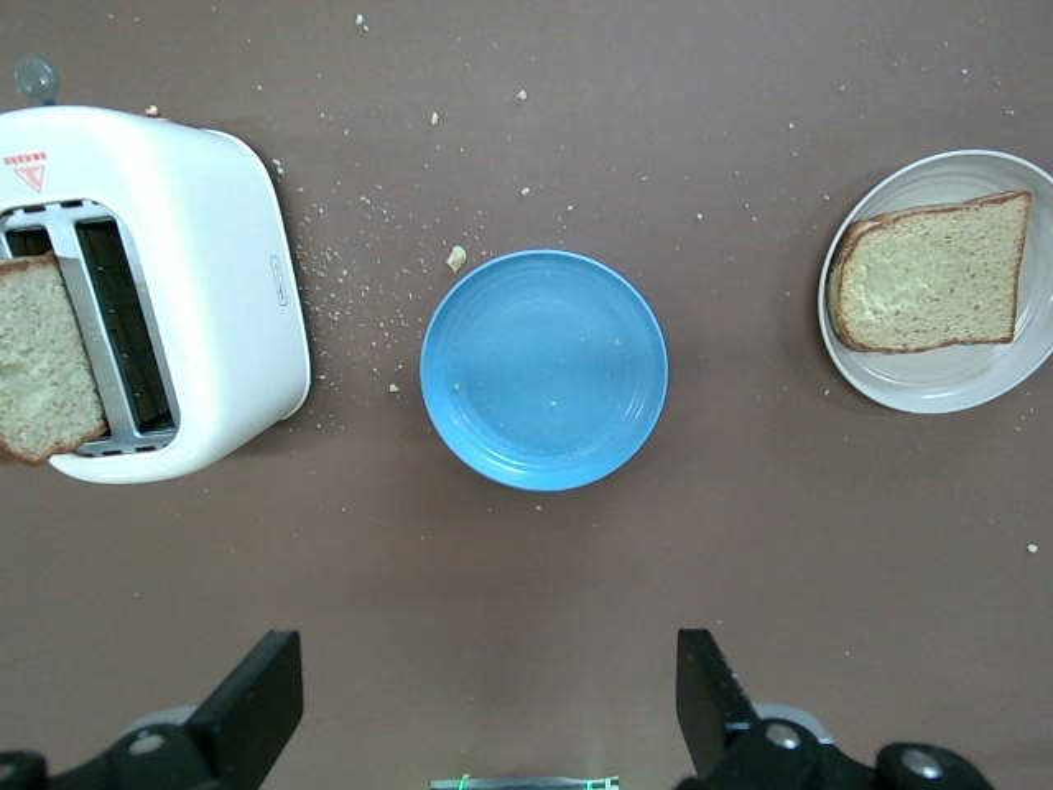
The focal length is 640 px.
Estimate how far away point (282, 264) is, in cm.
48.8
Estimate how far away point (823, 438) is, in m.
0.54
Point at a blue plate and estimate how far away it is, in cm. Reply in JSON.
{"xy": [543, 357], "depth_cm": 52.6}
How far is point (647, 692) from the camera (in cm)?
61.7
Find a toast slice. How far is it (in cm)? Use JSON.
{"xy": [927, 275], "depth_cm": 47.9}
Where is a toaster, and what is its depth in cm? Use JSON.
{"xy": [155, 213], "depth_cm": 35.6}
